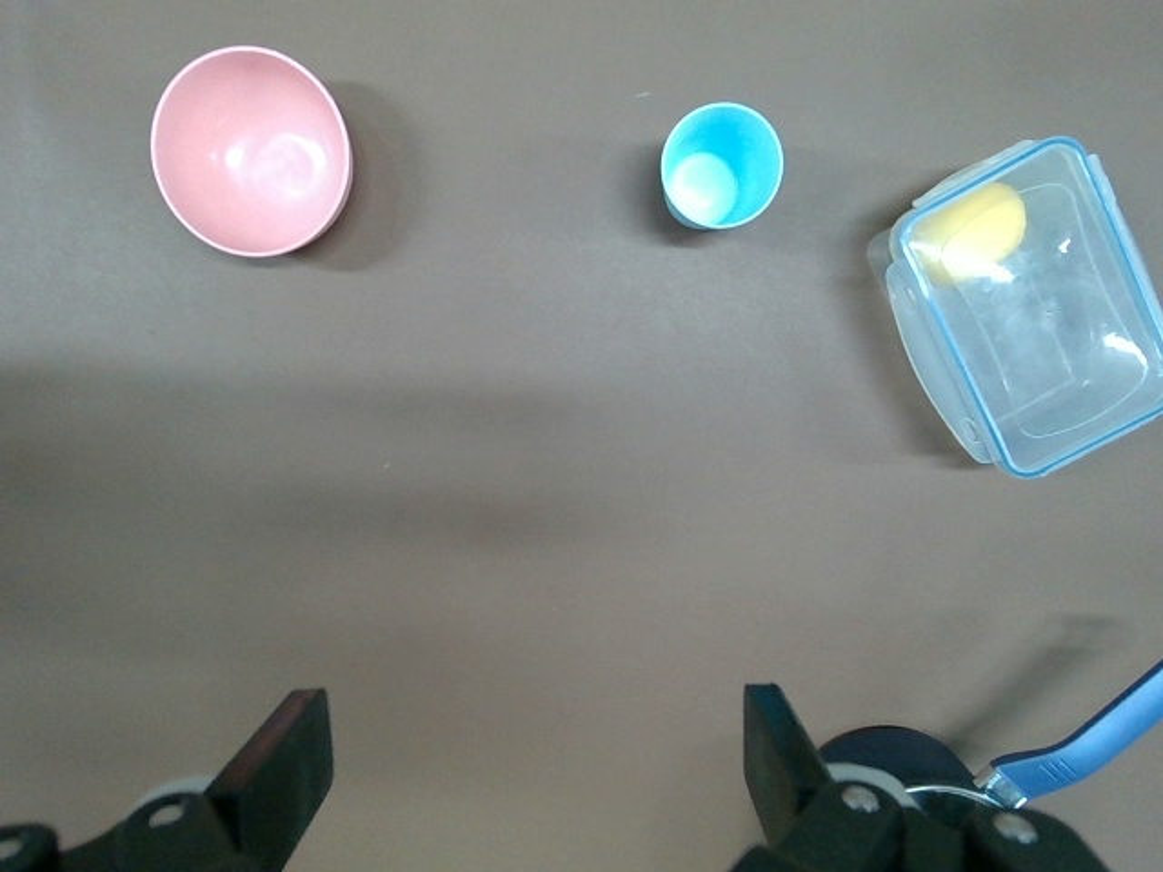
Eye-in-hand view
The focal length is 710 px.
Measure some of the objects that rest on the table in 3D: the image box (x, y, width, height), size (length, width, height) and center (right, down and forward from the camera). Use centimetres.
- pink bowl: [151, 45, 202, 213], [12.9, 12.8, 4.5], [-22.7, -19.7, 49.8] cm
- blue cup: [661, 102, 122, 129], [7.3, 6.8, 6.2], [9.5, -18.4, 48.7] cm

